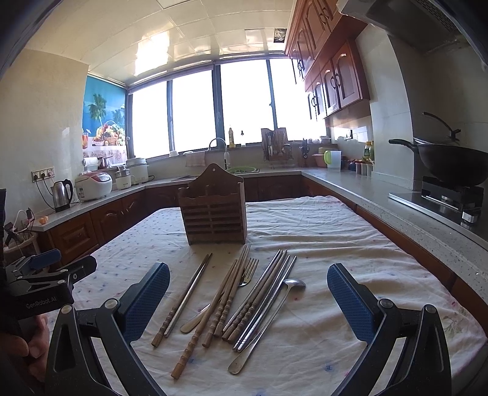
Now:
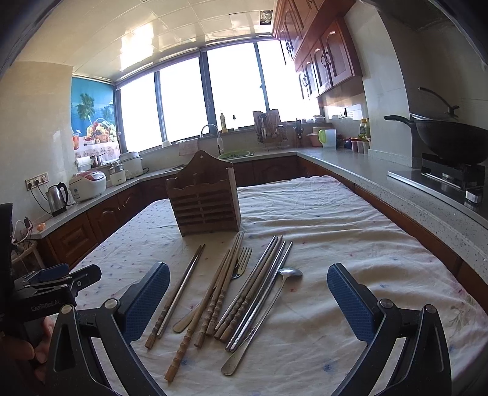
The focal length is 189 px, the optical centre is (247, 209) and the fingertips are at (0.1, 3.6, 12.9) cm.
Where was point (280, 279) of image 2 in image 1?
[285, 288]
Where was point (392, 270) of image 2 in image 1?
[389, 284]
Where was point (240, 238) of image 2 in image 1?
[246, 250]
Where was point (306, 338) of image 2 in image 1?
[309, 342]
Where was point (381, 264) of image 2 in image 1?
[378, 278]
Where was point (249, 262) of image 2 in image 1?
[255, 272]
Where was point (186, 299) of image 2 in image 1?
[193, 303]
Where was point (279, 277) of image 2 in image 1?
[284, 287]
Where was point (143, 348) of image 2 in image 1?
[149, 346]
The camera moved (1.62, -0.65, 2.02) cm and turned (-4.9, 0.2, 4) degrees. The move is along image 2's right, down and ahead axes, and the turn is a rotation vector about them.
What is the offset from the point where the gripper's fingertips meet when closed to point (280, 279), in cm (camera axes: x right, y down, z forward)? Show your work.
Same point in image 1: (285, 288)
Lens distortion: too large to triangulate
Depth ≈ 25.0 cm
Right of the camera ≈ 4.7 cm
Down from the camera ≈ 9.9 cm
Offset = (right, down, depth) - fingertips = (4.7, 9.9, 25.0) - (0.1, 3.6, 12.9) = (4.6, 6.3, 12.1) cm
If I closed now, would that point be between the fingertips? no
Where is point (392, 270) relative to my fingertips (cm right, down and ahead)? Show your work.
Same point in image 1: (389, 284)
Lens distortion: too large to triangulate
Depth ≈ 19.9 cm
Right of the camera ≈ 20.6 cm
Down from the camera ≈ 8.8 cm
Offset = (right, down, depth) - fingertips = (20.6, 8.8, 19.9) - (0.1, 3.6, 12.9) = (20.5, 5.2, 7.0) cm
If I closed now, would that point be between the fingertips? no
